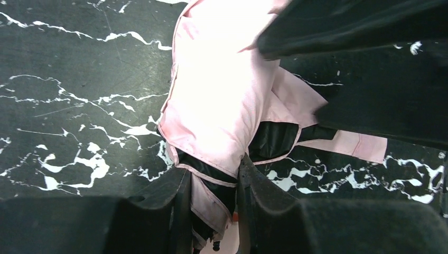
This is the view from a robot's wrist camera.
Q: Sideways distance, fingertips to the fabric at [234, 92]? Report lengths in cm. No need to be exact. Just the number. Count right as positive.
A: 1
